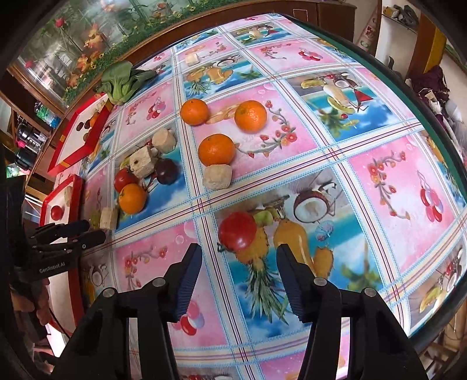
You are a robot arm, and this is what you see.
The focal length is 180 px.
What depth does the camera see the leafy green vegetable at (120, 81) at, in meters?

That's 0.263 m.

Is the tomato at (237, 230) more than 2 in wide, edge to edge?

no

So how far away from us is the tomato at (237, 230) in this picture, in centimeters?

Estimated at 13.6 cm.

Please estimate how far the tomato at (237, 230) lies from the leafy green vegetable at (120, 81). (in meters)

Around 0.404 m.

